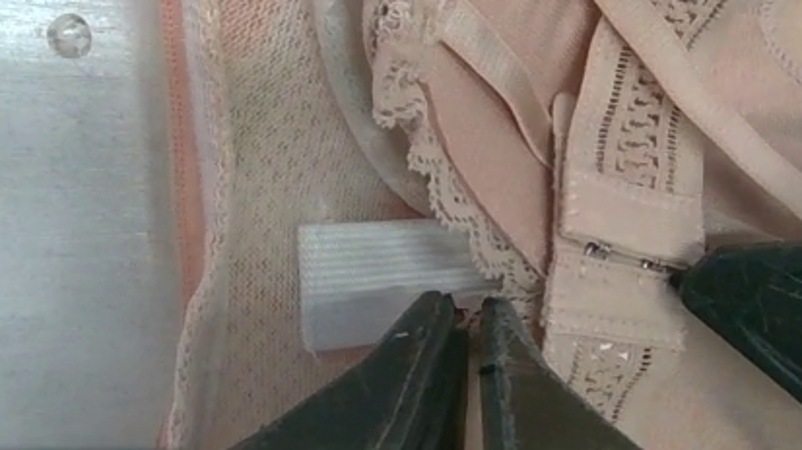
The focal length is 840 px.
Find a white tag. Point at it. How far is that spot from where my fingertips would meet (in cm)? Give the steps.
Where the fingertips would meet: pixel (467, 312), depth ≈ 14.9 cm
White tag: pixel (371, 262), depth ≈ 15.3 cm
Forward = object depth - fingertip depth = 15.3 - 14.9 = 0.4 cm
Right of the fingertips ≈ -1.8 cm
Down from the fingertips ≈ -0.8 cm
Total distance = √(forward² + right² + down²) = √(0.4² + (-1.8)² + (-0.8)²) = 2.0 cm
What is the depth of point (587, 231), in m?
0.151
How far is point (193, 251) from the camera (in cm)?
14.8
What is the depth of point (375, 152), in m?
0.152
